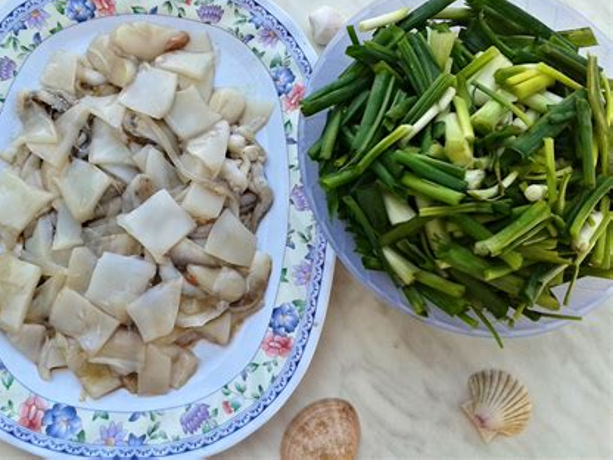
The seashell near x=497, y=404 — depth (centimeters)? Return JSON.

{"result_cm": 83}

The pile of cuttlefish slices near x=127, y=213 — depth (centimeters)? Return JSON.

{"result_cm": 83}

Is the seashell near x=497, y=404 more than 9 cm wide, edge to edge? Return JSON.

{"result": false}

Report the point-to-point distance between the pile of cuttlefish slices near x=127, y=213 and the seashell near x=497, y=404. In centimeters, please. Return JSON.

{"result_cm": 27}

